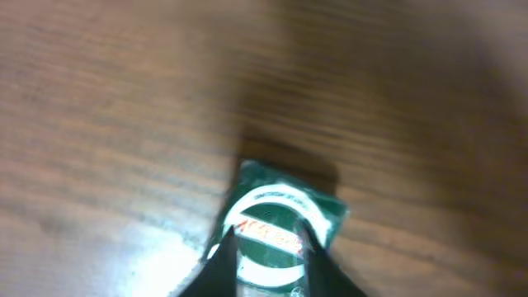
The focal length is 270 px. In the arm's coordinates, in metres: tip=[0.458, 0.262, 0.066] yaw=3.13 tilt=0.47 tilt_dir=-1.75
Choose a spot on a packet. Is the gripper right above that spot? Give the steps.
Packet: at (274, 200)
Where the gripper would land: (254, 218)
Error right in the picture ≈ 0.010 m
Error up in the picture ≈ 0.009 m
Picture right, in the arm's axes = (cos(yaw), sin(yaw)) = (cos(3.13), sin(3.13)) = (-1.000, 0.012)
Picture up, in the arm's axes = (-sin(yaw), cos(yaw)) = (-0.012, -1.000)
Move = error right × picture right + error up × picture up = 0.010 × (-1.000, 0.012) + 0.009 × (-0.012, -1.000) = (-0.010, -0.009) m
New position = tip + move = (0.458, 0.262) + (-0.010, -0.009) = (0.448, 0.253) m
Length of the move = √((-0.010)² + (-0.009)²) = 0.013 m
Lined up (within 0.02 m)? 0.013 < 0.02, so yes
